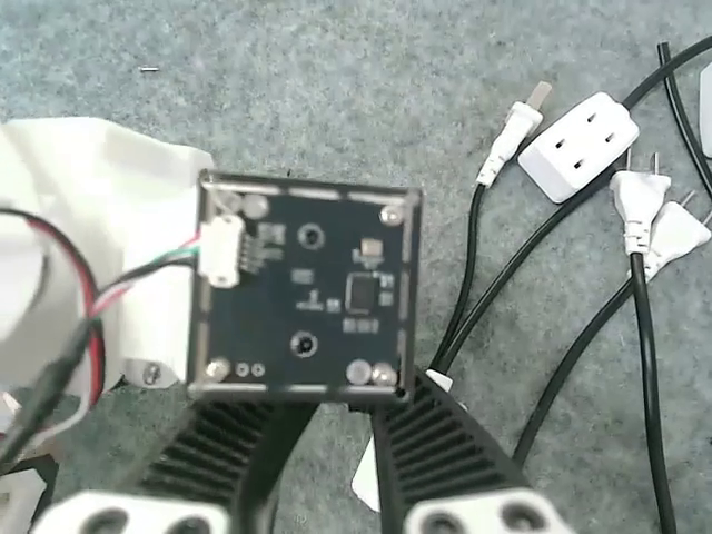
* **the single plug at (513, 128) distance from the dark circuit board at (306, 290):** 17.7 centimeters
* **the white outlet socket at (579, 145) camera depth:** 22.2 centimeters
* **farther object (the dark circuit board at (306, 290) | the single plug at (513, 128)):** The single plug
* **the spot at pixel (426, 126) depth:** 24.9 centimeters
